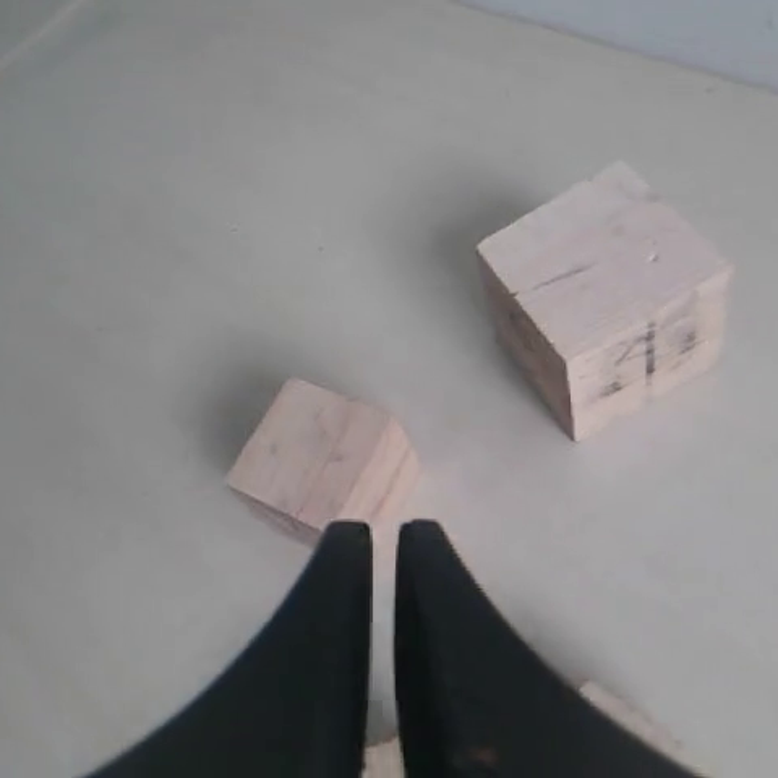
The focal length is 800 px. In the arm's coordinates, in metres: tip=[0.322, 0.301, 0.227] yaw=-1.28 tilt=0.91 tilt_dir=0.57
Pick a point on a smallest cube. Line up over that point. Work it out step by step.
Smallest cube: pixel (326, 457)
Where the gripper would land: (564, 722)
Gap right in the image ≈ -0.080 m
Gap up in the image ≈ 0.095 m
Image right, in the arm's axes = (cos(yaw), sin(yaw)) = (cos(-1.28), sin(-1.28)) = (0.287, -0.958)
Image up, in the arm's axes = (-sin(yaw), cos(yaw)) = (0.958, 0.287)
Move = gap right × image right + gap up × image up = -0.080 × (0.287, -0.958) + 0.095 × (0.958, 0.287) = (0.068, 0.104) m
New position = tip + move = (0.322, 0.301) + (0.068, 0.104) = (0.390, 0.405) m
Length of the move = √(0.068² + 0.104²) = 0.124 m
Lined up already (within 0.02 m)? 0.124 ≥ 0.02, so no
